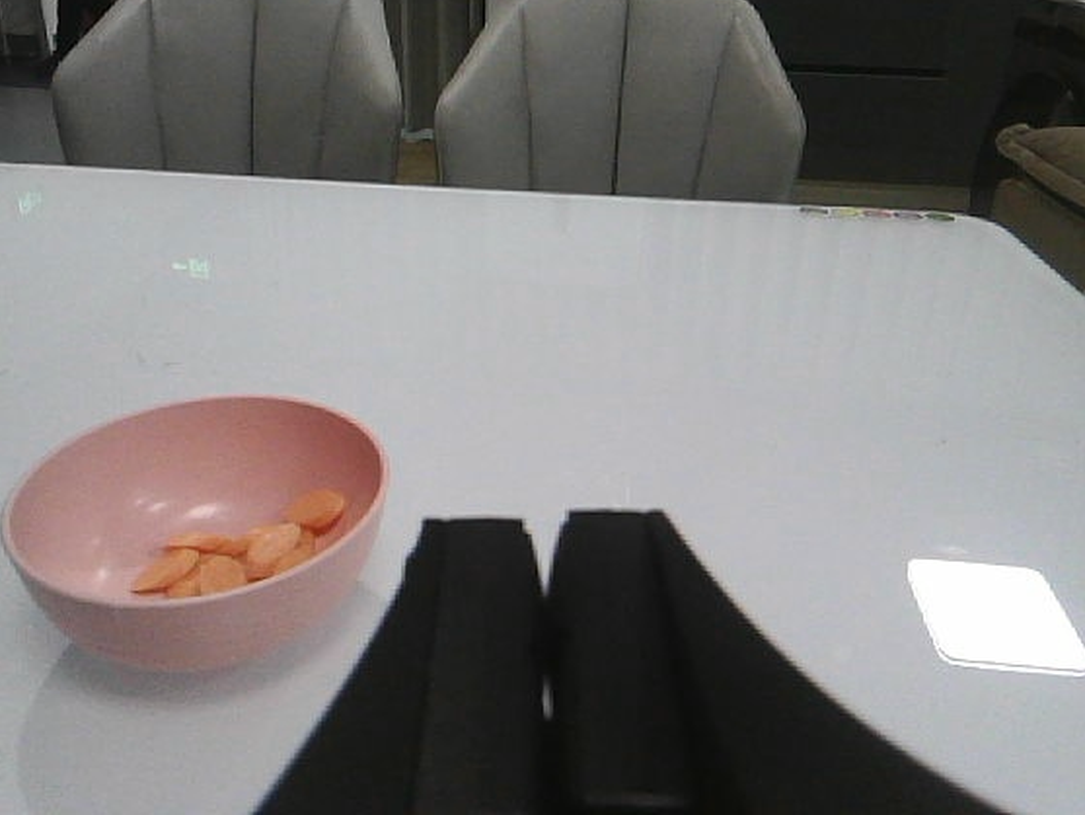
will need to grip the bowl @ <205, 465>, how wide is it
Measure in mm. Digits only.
121

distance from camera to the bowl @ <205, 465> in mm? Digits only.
407

